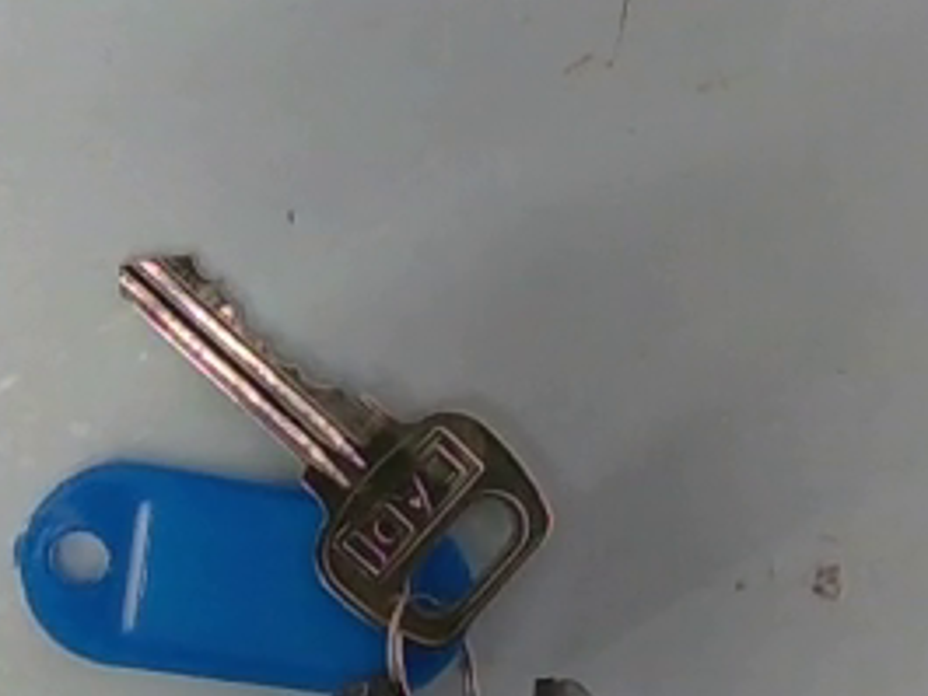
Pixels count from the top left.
If someone looks at this photo as it is, which side, left or right, should they search for the blue tag located at (155,568)?

Left

An arrow drawn on the photo from the blue tag located at (155,568) to the key located at (397,487) points which way horizontally, right or left?

Right

